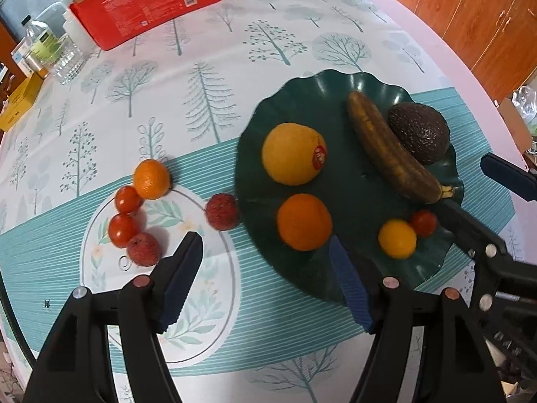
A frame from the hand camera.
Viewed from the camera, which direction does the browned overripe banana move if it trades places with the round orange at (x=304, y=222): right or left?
left

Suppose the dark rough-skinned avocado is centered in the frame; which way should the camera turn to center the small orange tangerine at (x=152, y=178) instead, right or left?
left

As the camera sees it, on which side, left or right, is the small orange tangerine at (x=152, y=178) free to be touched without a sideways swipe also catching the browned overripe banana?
left

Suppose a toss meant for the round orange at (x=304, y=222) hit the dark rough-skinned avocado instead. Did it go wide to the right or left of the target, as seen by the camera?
right

